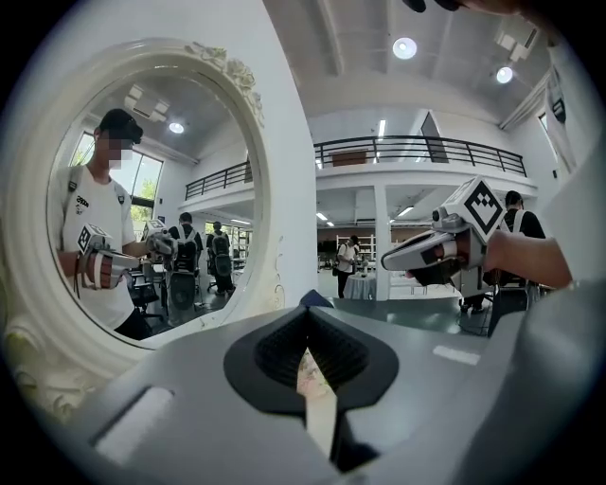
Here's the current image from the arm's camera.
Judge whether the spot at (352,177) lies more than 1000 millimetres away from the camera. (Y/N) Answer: Y
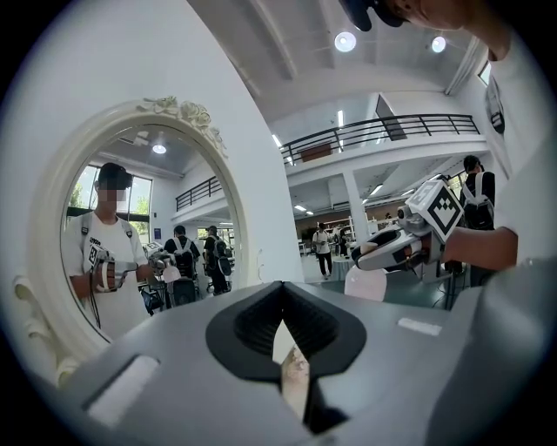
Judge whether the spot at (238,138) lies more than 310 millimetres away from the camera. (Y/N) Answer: Y
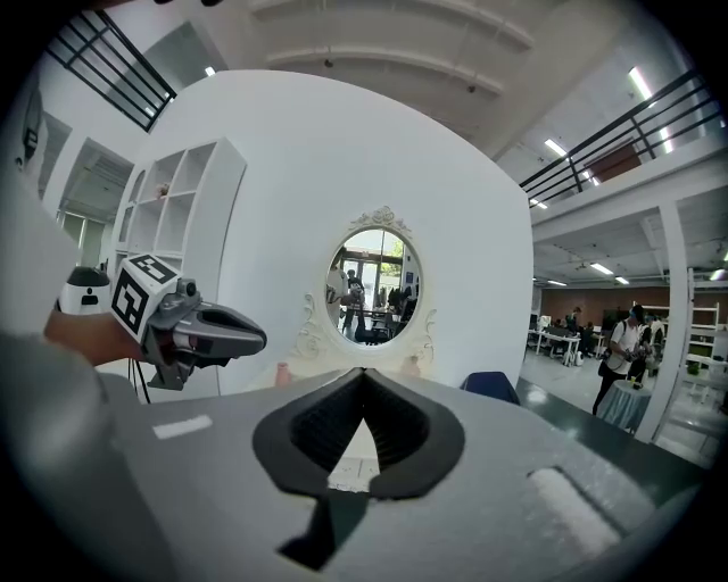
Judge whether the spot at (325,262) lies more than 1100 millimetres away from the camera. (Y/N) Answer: N
